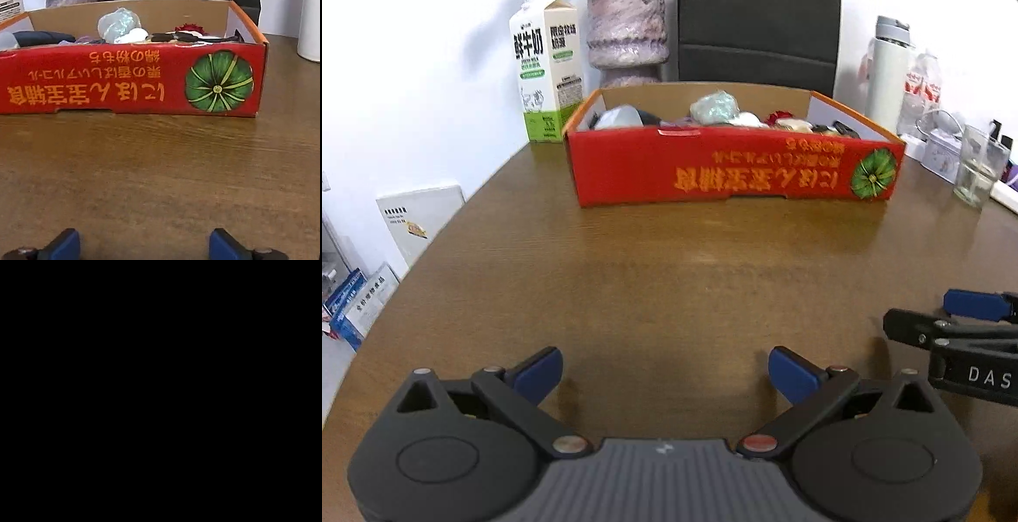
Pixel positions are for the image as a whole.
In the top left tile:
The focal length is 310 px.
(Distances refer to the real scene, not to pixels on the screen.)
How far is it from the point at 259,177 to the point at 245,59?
94mm

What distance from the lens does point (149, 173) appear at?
21.4 cm

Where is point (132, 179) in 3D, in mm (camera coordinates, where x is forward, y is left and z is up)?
(208, 18, -33)

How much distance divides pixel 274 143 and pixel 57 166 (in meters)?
0.17

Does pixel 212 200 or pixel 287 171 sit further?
pixel 287 171

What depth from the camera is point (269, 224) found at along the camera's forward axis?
0.563 feet

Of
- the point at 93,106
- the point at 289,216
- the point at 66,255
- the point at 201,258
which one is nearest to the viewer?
the point at 66,255

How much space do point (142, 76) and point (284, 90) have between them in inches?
6.76

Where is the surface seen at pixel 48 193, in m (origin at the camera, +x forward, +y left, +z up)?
(0.197, 0.075, -0.042)

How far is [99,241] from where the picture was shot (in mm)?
164

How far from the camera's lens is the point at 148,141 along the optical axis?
0.807 feet

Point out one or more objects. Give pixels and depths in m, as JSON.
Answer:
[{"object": "dark pouch", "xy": [40, 38], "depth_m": 0.365}]

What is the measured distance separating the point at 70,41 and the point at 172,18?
153 mm

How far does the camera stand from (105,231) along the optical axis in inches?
6.68

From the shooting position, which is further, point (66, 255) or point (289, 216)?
point (289, 216)

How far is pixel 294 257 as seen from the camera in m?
0.15

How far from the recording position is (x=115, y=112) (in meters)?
0.28

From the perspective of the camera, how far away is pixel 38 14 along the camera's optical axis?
0.45m
